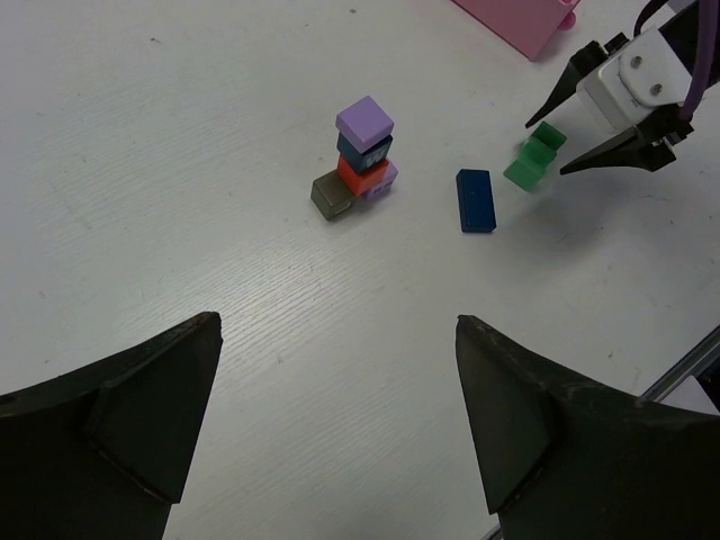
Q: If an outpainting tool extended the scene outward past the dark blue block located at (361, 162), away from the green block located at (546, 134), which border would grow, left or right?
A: Left
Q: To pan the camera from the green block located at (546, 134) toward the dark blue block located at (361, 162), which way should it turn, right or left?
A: Left
